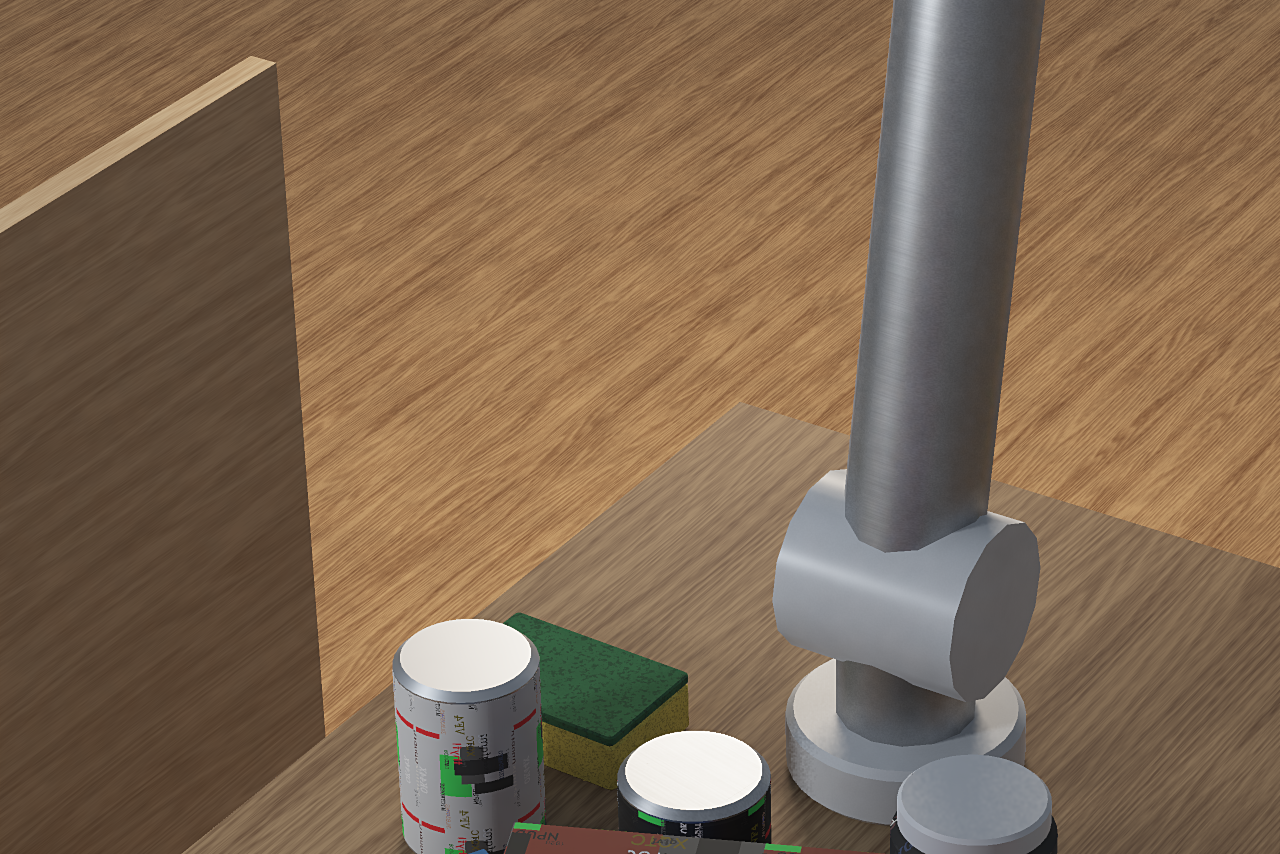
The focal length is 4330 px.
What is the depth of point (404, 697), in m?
2.159
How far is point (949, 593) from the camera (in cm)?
215.5
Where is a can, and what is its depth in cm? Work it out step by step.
Location: (468, 736)
Edge pixels: (397, 740), (542, 733)
Size in pixels = √((542 − 397)² + (740 − 733)²) = 145 px
Real size ≈ 7.3 cm
Depth = focal length × real size / size in pixels = 4330 × 7.3 / 145 = 218.0 cm
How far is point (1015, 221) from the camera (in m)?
2.129
